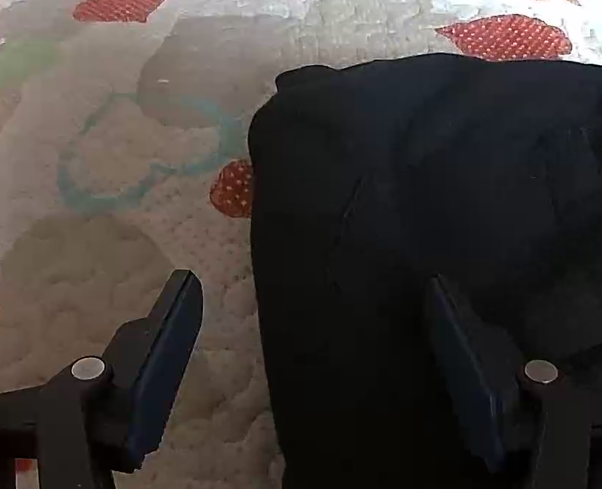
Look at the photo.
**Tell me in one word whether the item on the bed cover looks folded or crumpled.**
Folded

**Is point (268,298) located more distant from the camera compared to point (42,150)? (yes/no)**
No.

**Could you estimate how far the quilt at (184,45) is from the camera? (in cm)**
Somewhere near 26.8 cm.

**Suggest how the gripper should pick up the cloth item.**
Pinch an edge and lift gently.

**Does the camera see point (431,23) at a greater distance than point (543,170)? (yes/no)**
Yes.

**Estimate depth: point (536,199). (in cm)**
It's 13.9 cm away.

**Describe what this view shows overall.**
A piece of black fabric, possibly a garment, lies on a pale quilted cover decorated with red shapes, muted round patches and a blue-green outline. Two dark gripper fingers reach in from the bottom of the view, one over the cover and the other over the fabric.

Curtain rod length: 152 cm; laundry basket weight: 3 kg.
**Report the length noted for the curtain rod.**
152 cm

